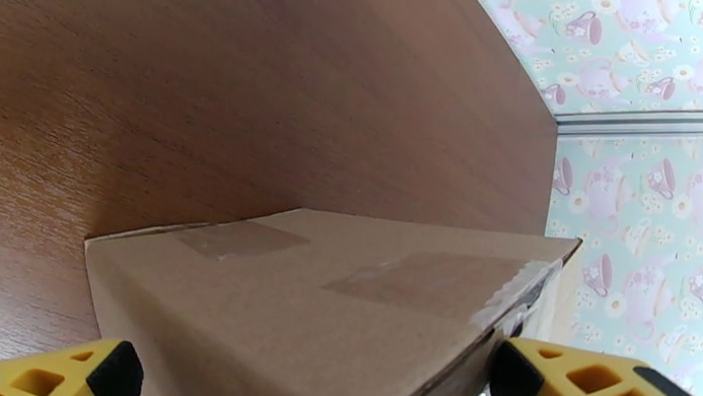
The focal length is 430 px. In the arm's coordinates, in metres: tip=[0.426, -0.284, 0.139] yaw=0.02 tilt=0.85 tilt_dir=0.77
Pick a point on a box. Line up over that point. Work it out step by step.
Box: at (301, 328)
Spot straight below the gripper: (328, 362)
Gap right in the picture ~ -0.008 m
Gap up in the picture ~ 0.010 m
Picture right, in the arm's axes = (cos(yaw), sin(yaw)) = (cos(0.02), sin(0.02)) = (1.000, 0.020)
Picture up, in the arm's axes = (-sin(yaw), cos(yaw)) = (-0.020, 1.000)
Move = gap right * picture right + gap up * picture up = -0.008 * (1.000, 0.020) + 0.010 * (-0.020, 1.000) = (-0.008, 0.010) m
Goal = tip + move = (0.426, -0.284) + (-0.008, 0.010) = (0.418, -0.274) m
Length of the move = sqrt((-0.008)**2 + 0.010**2) = 0.013 m
Lined up before moving (within 0.02 m)? 0.013 < 0.02, so yes
